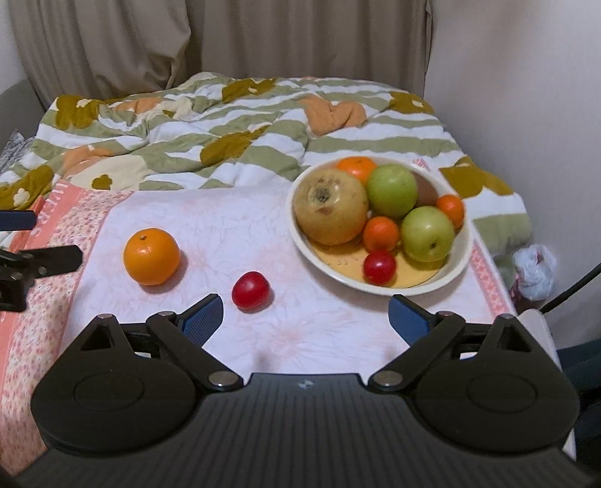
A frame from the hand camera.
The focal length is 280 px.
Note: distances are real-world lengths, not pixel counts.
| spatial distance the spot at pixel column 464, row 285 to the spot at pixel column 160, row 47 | 1339 mm |
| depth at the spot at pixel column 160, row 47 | 911 mm |
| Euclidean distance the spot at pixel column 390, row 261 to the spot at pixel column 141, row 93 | 1371 mm |
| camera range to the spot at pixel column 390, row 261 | 236 mm |
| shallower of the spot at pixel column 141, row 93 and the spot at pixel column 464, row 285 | the spot at pixel column 464, row 285 |
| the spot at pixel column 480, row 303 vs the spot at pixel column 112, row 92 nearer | the spot at pixel column 480, row 303 |
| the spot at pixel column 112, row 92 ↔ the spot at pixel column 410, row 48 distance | 1479 mm |
